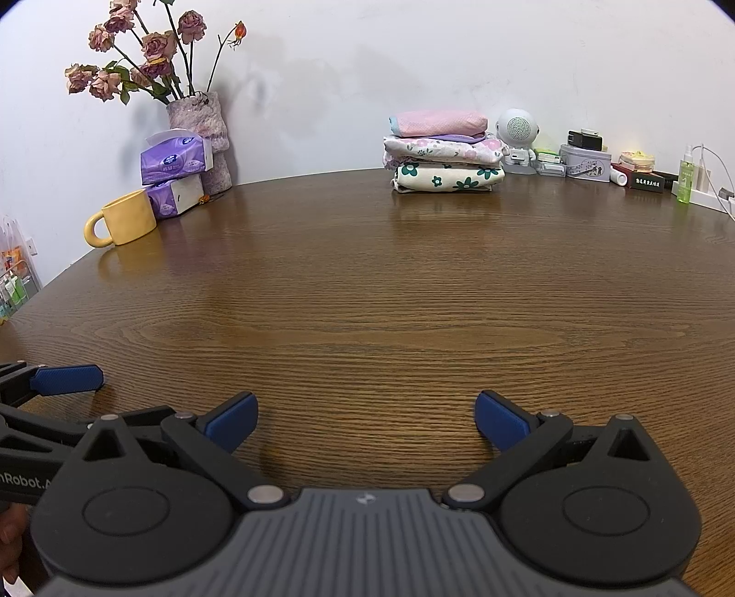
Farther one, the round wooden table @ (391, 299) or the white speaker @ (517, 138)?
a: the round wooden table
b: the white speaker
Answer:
b
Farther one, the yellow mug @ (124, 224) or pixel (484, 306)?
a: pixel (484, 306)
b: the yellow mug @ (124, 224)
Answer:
b
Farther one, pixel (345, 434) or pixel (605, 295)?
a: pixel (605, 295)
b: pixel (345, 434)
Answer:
a
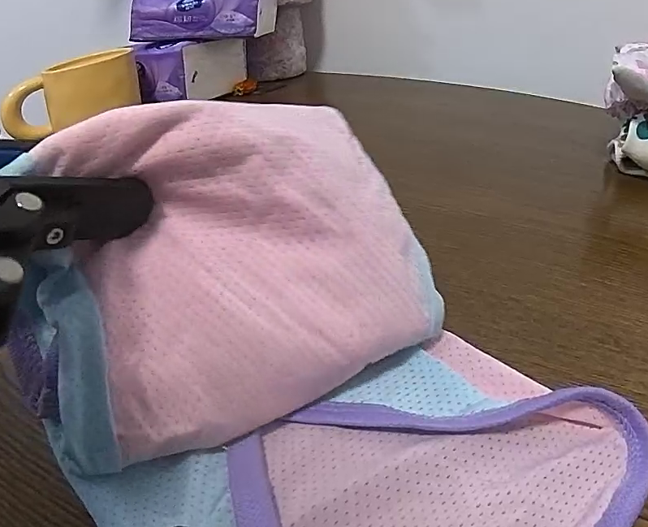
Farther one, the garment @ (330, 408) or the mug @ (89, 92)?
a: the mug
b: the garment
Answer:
a
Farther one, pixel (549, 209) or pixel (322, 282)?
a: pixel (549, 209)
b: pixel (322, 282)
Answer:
a
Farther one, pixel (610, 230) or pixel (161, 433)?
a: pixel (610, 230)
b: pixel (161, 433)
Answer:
a
